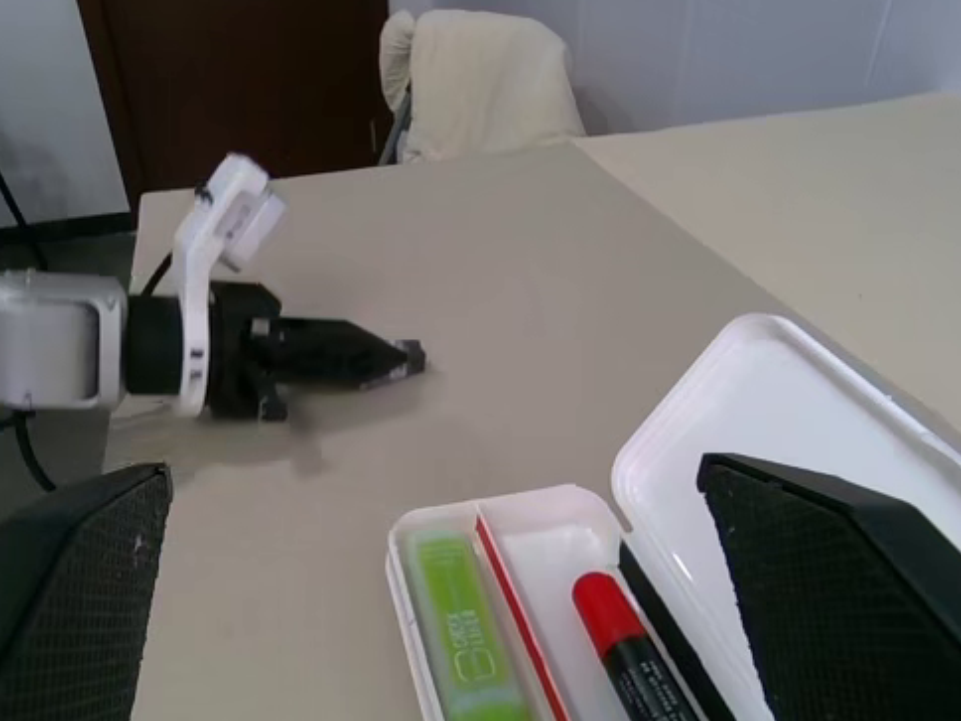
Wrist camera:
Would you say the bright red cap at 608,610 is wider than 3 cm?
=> nope
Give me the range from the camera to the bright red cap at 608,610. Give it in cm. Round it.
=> I'd say 27 cm.
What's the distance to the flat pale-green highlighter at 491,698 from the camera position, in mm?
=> Approximately 247 mm.
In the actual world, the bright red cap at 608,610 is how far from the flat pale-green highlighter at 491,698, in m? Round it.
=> Straight line: 0.05 m.
